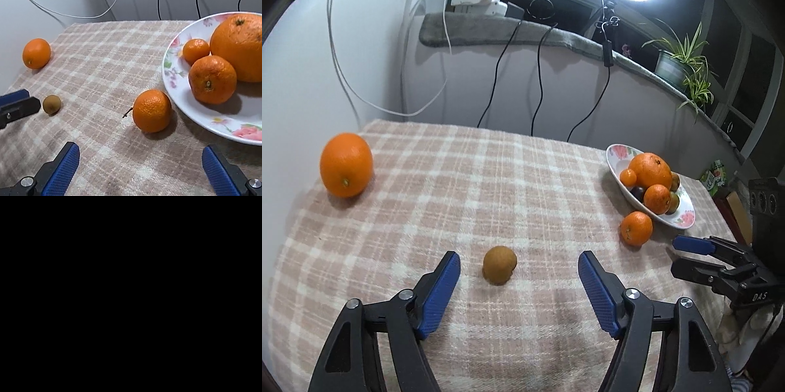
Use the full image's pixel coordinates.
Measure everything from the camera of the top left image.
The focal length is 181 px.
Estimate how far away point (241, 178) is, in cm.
7.3
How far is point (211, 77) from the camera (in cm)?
12.1
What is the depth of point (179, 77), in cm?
16.4
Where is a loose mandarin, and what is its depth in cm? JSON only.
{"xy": [152, 110], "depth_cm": 14.4}
